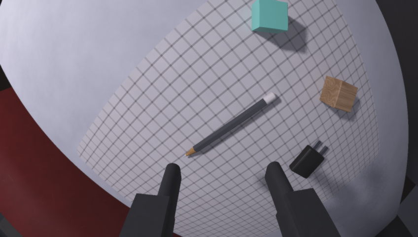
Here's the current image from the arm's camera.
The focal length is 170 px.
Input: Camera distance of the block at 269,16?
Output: Approximately 0.13 m
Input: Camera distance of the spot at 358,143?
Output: Approximately 0.22 m
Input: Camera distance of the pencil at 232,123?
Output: Approximately 0.19 m
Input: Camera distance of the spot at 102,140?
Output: Approximately 0.21 m
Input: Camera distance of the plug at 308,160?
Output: Approximately 0.21 m
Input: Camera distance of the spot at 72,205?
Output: Approximately 0.32 m
